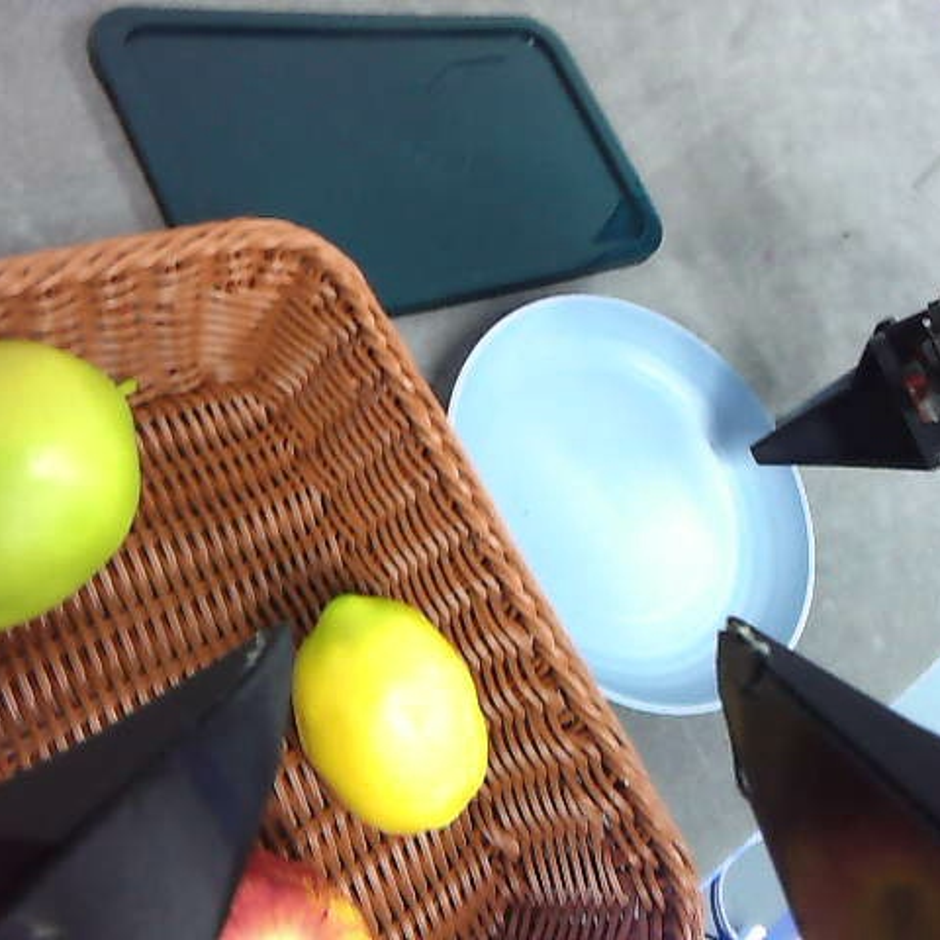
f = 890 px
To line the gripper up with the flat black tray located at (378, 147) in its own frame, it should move 6.4 cm left and 6.7 cm up.
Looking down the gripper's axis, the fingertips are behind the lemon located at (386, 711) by 10.6 cm.
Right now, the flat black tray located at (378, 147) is 36.6 cm from the gripper tips.
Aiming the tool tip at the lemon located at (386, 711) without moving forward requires 3.6 cm left and 8.7 cm down.
